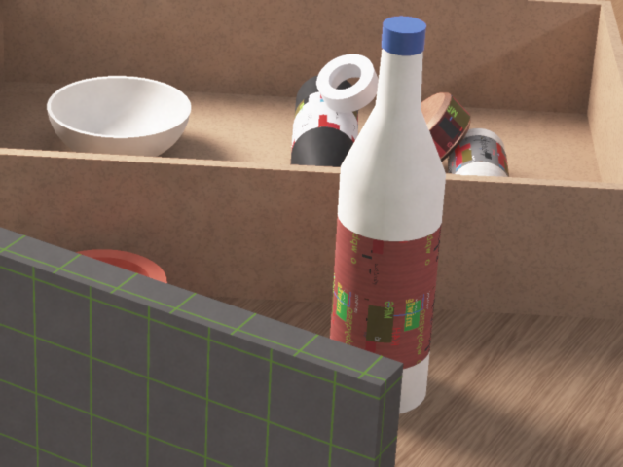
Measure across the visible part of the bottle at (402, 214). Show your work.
Real size ≈ 7.4 cm
Edges: (339, 209), (441, 218)
Size in the image = √((441 - 339)² + (218 - 209)²) = 102 px
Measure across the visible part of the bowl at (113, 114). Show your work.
Real size ≈ 13.2 cm
Edges: (47, 111), (188, 119)
Size in the image = √((188 - 47)² + (119 - 111)²) = 141 px
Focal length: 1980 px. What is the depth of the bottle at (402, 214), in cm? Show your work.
Depth = focal length × real size / size in the image = 1980 × 7.4 / 102 = 143.6 cm
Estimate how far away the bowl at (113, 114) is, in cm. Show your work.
Depth = focal length × real size / size in the image = 1980 × 13.2 / 141 = 185.4 cm
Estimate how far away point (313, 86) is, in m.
1.852
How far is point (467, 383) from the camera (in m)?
1.526
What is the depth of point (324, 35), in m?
1.930
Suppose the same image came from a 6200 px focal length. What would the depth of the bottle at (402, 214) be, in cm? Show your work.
Depth = focal length × real size / size in the image = 6200 × 7.4 / 102 = 449.8 cm
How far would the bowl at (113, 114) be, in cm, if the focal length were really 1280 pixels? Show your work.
Depth = focal length × real size / size in the image = 1280 × 13.2 / 141 = 119.8 cm
